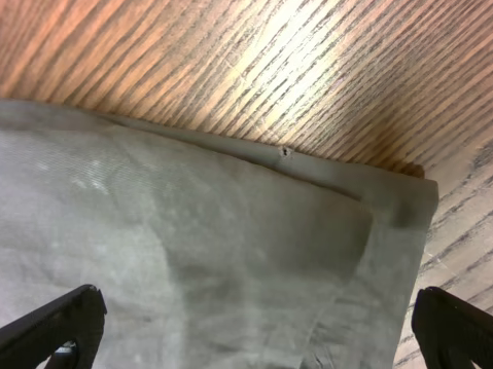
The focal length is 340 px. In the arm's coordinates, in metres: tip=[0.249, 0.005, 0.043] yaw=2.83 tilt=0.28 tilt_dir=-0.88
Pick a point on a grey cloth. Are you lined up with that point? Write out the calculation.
Grey cloth: at (244, 242)
Going straight down, the gripper lands at: (286, 233)
Error right in the picture ≈ -0.018 m
Error up in the picture ≈ -0.007 m
Picture right, in the arm's axes = (cos(yaw), sin(yaw)) = (cos(2.83), sin(2.83)) = (-0.952, 0.307)
Picture up, in the arm's axes = (-sin(yaw), cos(yaw)) = (-0.307, -0.952)
Move = error right × picture right + error up × picture up = -0.018 × (-0.952, 0.307) + (-0.007) × (-0.307, -0.952) = (0.019, 0.001) m
Goal = tip + move = (0.249, 0.005) + (0.019, 0.001) = (0.268, 0.006) m
Distance to move = √(0.019² + 0.001²) = 0.019 m
Lined up (within 0.02 m)? 0.019 < 0.02, so yes
